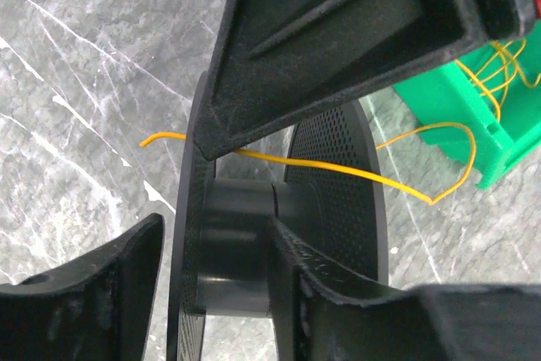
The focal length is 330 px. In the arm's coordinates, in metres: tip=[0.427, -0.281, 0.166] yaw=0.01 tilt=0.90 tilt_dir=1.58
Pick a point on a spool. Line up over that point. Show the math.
Spool: pixel (340, 226)
Going straight down, the gripper lands at: (214, 217)
Offset right in the image ≈ 0.062 m
Offset up in the image ≈ -0.003 m
Image right, in the arm's axes = (cos(yaw), sin(yaw)) = (cos(0.01), sin(0.01)) = (1.000, 0.010)
Image up, in the arm's axes = (-sin(yaw), cos(yaw)) = (-0.010, 1.000)
Move = offset right × image right + offset up × image up = 0.062 × (1.000, 0.010) + (-0.003) × (-0.010, 1.000) = (0.062, -0.002) m
Goal = tip + move = (0.427, -0.281) + (0.062, -0.002) = (0.489, -0.283) m
Length of the move = √(0.062² + (-0.002)²) = 0.062 m
Lined up to begin with (within 0.02 m)? 0.062 ≥ 0.02, so no
